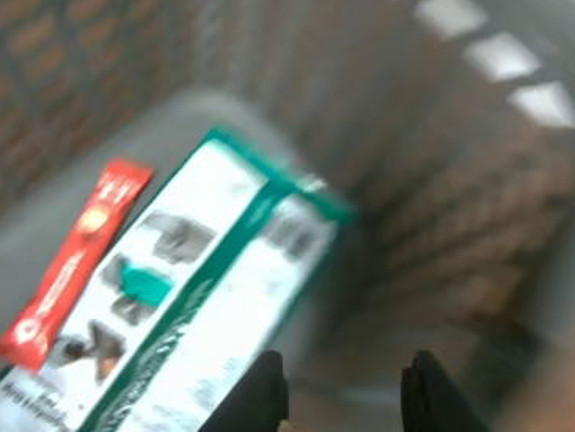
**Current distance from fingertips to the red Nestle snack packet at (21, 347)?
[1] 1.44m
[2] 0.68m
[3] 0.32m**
[3] 0.32m

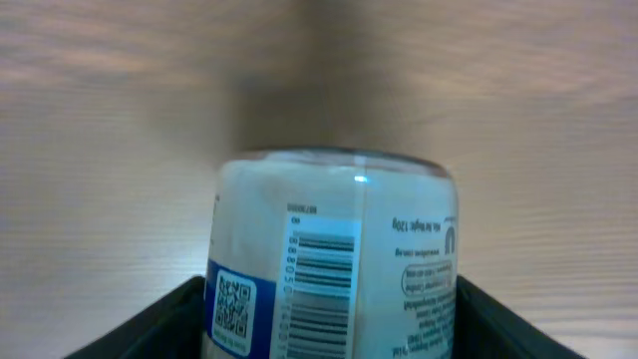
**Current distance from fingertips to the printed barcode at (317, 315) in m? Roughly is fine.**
0.03m

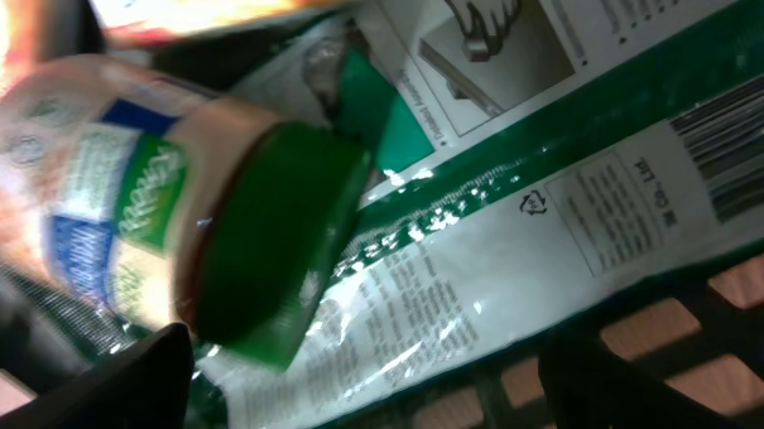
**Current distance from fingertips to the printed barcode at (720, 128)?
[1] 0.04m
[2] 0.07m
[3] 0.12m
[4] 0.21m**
[3] 0.12m

